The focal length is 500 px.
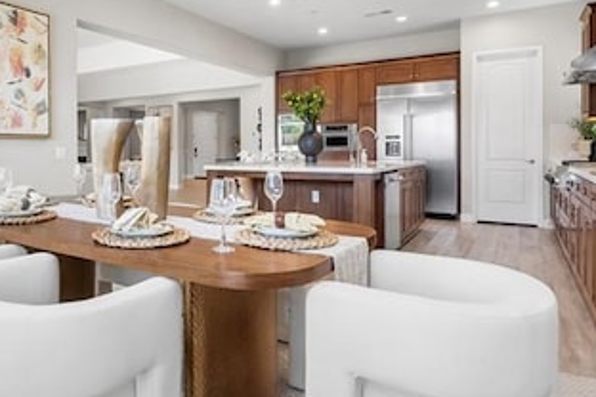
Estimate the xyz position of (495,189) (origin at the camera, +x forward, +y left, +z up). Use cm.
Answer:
(744, -245, 14)

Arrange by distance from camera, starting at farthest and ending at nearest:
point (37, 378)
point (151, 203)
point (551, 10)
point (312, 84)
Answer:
point (312, 84) → point (551, 10) → point (151, 203) → point (37, 378)

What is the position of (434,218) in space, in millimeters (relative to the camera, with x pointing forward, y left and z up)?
(7880, -1812, -266)

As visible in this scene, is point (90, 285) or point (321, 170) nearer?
point (90, 285)

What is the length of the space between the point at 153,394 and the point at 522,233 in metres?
6.20

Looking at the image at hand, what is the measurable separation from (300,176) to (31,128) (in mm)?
2456

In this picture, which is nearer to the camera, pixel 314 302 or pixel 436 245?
pixel 314 302

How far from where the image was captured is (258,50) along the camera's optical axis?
7999 millimetres

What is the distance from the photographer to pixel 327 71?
8209 mm

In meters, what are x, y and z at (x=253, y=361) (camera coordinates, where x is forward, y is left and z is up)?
(1.79, 0.18, -0.57)

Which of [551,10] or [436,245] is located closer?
[436,245]

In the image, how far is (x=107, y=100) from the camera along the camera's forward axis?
9522mm

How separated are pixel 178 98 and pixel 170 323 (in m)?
8.37

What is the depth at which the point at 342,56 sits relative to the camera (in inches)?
338

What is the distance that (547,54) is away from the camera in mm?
7099

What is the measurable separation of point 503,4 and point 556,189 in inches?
97.2

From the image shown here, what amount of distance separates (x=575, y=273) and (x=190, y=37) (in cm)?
451

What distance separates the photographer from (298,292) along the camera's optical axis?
2125 mm

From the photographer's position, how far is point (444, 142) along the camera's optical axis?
7.68 m

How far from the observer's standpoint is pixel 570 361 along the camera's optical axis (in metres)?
2.88

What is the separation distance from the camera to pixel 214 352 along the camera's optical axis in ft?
5.22

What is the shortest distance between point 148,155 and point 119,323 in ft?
3.36

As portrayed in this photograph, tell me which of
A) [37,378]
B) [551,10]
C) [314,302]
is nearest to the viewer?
[37,378]
